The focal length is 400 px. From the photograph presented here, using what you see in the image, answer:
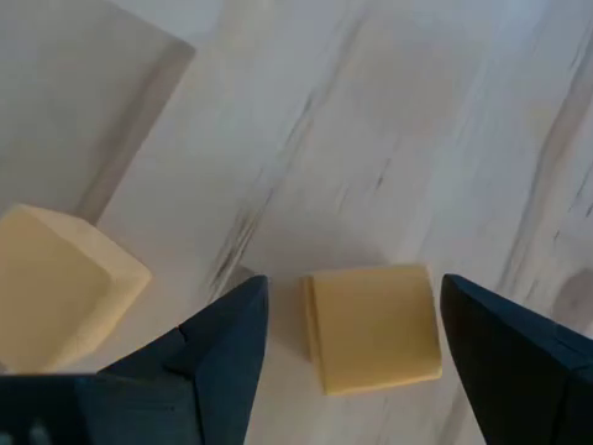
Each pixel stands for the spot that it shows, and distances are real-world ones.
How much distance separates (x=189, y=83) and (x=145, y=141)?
0.077 feet

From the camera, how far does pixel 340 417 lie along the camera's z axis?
0.12 meters

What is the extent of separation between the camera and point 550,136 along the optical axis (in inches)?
5.46

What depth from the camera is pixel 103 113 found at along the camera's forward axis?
0.420ft

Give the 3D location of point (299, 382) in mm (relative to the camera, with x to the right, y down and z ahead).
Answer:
(1, 50, 124)

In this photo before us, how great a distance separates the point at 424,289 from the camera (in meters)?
0.10

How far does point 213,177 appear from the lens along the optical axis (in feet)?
0.42

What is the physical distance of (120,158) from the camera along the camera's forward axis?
5.00 inches

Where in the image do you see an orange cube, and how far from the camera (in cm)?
(372,324), 10.1 cm

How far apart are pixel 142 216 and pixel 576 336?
115 mm

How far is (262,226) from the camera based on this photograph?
0.13m

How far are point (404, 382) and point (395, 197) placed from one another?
0.06 meters

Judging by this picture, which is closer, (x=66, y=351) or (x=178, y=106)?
(x=66, y=351)

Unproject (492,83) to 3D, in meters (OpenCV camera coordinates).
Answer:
(0.071, -0.050, 0.139)

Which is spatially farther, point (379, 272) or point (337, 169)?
point (337, 169)

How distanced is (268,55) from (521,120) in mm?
92

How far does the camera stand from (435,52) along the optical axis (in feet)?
0.46

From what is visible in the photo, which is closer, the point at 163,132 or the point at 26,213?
the point at 26,213
